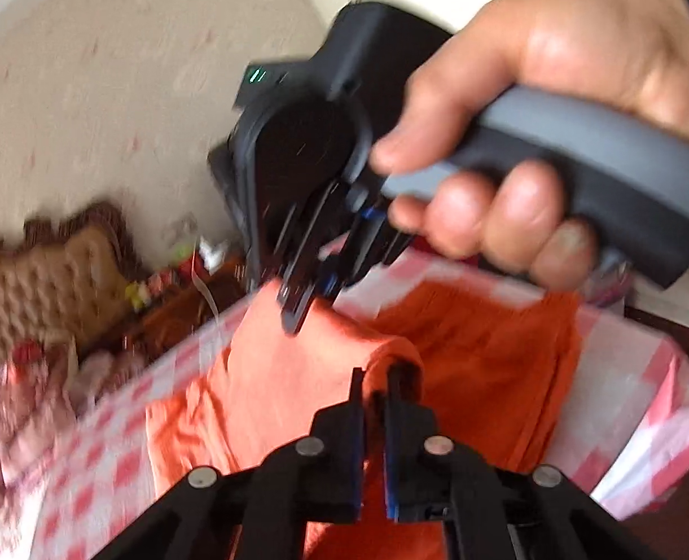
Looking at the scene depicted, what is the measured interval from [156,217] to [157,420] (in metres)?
1.412

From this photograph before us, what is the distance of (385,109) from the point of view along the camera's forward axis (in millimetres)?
112

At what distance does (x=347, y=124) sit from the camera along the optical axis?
0.118 metres

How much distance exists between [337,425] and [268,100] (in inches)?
4.19

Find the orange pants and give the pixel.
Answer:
(277,407)

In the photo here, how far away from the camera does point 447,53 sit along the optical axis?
0.079 meters

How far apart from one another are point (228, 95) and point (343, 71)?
1685 mm

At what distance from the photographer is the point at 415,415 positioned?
9.6 cm

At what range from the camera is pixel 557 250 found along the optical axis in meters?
0.075

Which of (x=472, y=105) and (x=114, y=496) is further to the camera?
(x=114, y=496)

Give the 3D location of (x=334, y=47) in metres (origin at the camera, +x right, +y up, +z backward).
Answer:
(-0.005, 0.076, -0.096)

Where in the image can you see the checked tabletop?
(97, 463)

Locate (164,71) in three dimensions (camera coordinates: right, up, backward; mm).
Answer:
(-902, 1008, -1307)

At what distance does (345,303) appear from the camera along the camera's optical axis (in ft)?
1.361

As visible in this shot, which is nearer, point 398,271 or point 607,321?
point 607,321

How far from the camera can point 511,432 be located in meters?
0.151

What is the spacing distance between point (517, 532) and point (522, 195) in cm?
8.3

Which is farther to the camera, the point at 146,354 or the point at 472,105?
the point at 146,354

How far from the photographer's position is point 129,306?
4.617 ft
